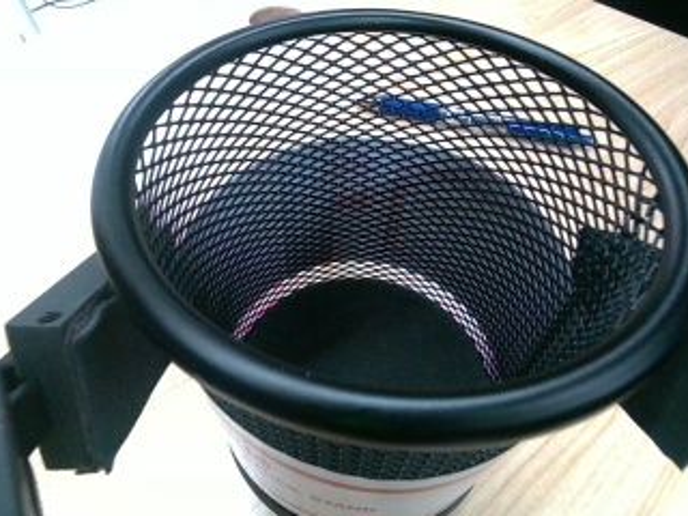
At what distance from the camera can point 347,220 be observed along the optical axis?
0.500 feet

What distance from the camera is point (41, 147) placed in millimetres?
280

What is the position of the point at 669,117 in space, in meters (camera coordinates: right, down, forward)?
(0.220, -0.095, 0.313)

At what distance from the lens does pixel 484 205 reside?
13.0 cm

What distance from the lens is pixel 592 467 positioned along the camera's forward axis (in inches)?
6.79

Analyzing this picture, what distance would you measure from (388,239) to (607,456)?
118 millimetres

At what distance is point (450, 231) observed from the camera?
14.5 centimetres

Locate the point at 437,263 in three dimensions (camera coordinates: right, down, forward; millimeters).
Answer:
(32, 2, 158)

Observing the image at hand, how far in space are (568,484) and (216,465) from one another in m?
0.129

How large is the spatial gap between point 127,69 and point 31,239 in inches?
6.32

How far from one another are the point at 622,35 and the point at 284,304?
38.6 cm

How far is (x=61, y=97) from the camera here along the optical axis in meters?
0.312

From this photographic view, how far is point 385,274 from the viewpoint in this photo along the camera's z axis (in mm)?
167

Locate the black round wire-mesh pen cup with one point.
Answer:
(394,216)

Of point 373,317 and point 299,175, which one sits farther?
point 373,317

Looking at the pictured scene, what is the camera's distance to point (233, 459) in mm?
172

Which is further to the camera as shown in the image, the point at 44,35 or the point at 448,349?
the point at 44,35

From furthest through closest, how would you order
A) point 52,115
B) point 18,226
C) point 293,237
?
point 52,115 > point 18,226 > point 293,237
